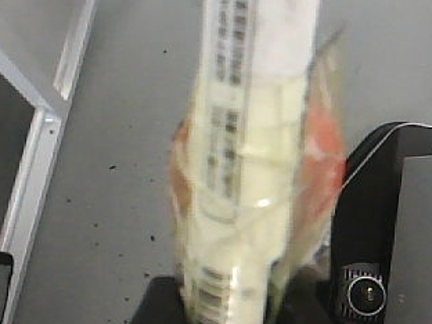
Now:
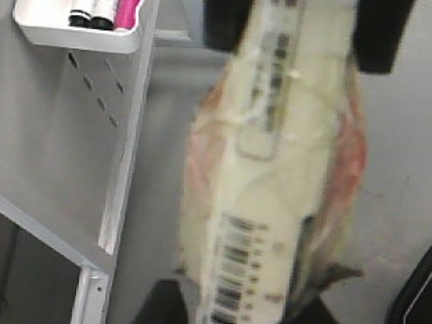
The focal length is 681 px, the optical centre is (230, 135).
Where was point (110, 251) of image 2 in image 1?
[65, 96]
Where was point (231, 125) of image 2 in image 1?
moved
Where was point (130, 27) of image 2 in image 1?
out of view
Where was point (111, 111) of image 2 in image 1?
out of view
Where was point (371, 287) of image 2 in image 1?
hidden
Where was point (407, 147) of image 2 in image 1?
[362, 36]
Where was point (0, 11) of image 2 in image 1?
out of view
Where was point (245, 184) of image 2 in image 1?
moved
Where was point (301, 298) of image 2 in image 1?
on the gripper
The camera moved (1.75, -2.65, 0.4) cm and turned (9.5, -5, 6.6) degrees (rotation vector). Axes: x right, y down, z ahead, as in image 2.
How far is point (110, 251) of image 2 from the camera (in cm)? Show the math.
Match in image 1: (65, 96)
Lens distortion: small
With the camera's turn undone = (65, 96) rotated by (-9.5, 5, -6.6) degrees = (129, 224)
Disparity in y = 224 - 251 = -27 px
Pixels from centre = 224 - 135 = 89 px
Depth = (focal length * move down - pixels from centre * move ahead) / disparity = (681 * (-2.65) - 89 * 0.4) / (-27) = (-1804.65 - 35.6) / (-27) = -1840.25 / (-27) = 68.2 cm
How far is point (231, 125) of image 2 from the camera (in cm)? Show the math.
Match in image 1: it moved, so can't triangulate
Depth by eye: about 9.3 cm
